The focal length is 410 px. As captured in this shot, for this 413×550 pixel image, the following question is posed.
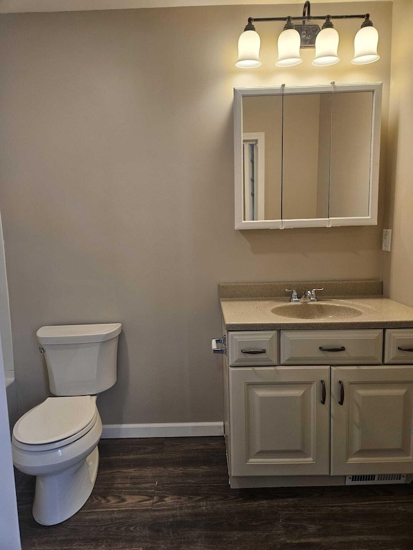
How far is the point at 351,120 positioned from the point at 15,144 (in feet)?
6.07

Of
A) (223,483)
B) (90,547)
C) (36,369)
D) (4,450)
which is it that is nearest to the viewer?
(4,450)

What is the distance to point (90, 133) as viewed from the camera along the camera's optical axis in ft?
7.58

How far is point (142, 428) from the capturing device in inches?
101

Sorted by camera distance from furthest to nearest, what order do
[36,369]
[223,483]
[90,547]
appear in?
[36,369] > [223,483] > [90,547]

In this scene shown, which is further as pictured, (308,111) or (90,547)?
(308,111)

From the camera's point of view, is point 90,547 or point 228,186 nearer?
point 90,547

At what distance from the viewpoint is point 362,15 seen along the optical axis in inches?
86.6

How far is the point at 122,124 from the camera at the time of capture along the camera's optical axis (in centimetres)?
231

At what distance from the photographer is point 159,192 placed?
2359 millimetres

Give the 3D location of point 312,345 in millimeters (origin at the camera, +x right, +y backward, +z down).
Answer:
(490, -1923, 330)

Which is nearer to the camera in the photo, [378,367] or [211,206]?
[378,367]

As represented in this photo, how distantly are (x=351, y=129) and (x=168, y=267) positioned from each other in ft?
4.15

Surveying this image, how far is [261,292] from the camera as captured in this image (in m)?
2.41

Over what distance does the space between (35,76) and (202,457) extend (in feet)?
7.57

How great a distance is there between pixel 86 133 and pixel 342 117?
55.1 inches

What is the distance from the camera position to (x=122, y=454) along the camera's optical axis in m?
2.39

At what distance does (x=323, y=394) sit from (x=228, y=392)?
445 millimetres

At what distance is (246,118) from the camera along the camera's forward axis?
7.32 ft

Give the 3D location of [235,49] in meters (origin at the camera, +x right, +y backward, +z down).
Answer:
(0.16, -2.25, -1.22)

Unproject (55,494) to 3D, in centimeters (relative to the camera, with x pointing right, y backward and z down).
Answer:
(-68, -187, 99)

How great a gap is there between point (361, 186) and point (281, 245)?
54cm

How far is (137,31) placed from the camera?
2.23m
